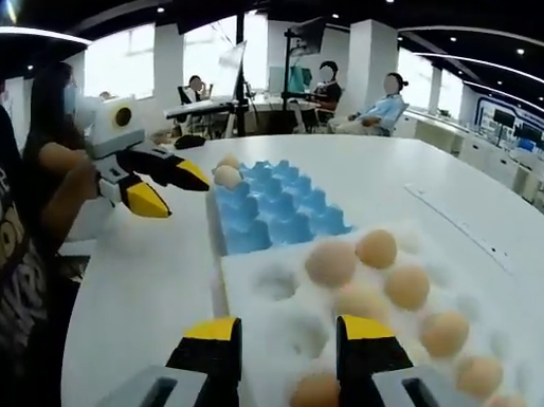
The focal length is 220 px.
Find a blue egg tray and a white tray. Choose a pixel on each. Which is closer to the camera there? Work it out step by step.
Blue egg tray: pixel (300, 210), depth ~ 26.5 cm
White tray: pixel (286, 312), depth ~ 15.3 cm
Comparison: 15.3 < 26.5
Closer to the camera: white tray
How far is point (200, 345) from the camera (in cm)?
7.5
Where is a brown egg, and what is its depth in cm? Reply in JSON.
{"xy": [377, 248], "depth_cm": 19.1}
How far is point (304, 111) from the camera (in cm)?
217.6
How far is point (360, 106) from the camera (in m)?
3.845
